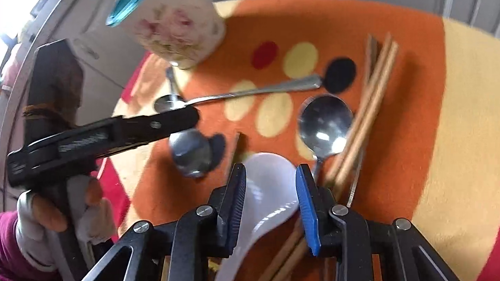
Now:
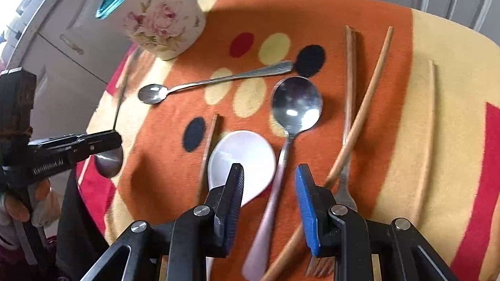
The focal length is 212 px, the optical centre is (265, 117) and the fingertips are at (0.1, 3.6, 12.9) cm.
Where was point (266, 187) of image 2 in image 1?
[292, 214]
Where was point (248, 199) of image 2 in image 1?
[275, 225]
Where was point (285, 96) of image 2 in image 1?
[315, 116]
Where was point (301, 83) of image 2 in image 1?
[333, 102]
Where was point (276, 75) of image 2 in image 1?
[304, 91]
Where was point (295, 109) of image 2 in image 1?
[326, 131]
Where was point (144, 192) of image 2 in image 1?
[160, 208]
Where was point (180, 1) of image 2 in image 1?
[196, 6]
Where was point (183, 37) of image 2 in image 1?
[201, 45]
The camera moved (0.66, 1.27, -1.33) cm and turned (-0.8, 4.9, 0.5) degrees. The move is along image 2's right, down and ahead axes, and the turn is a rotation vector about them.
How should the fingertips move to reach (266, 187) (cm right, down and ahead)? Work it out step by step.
In image 1: (292, 214)
Lens distortion: too large to triangulate
Depth by eye ~ 14.4 cm
Right of the camera ~ 0.0 cm
Down from the camera ~ 5.0 cm
Offset = (right, down, depth) - fingertips = (0.0, 5.0, 14.4) - (0.1, 3.6, 12.9) = (-0.1, 1.4, 1.5) cm
Between the fingers? maybe
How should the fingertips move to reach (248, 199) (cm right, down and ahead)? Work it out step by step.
In image 1: (275, 225)
Lens distortion: too large to triangulate
Depth by eye ~ 14.4 cm
Right of the camera ~ -1.2 cm
Down from the camera ~ 5.9 cm
Offset = (right, down, depth) - fingertips = (-1.2, 5.9, 14.4) - (0.1, 3.6, 12.9) = (-1.3, 2.3, 1.5) cm
Between the fingers? no
